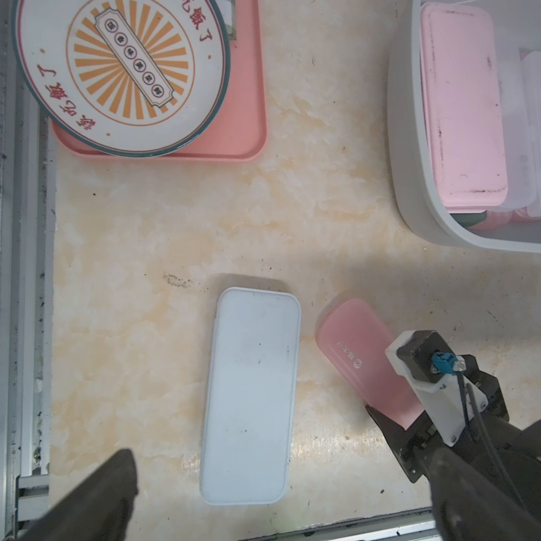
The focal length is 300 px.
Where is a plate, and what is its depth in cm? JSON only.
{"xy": [126, 64], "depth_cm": 31.8}
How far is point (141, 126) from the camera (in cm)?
32.0
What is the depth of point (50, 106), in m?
0.29
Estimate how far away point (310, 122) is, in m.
0.37
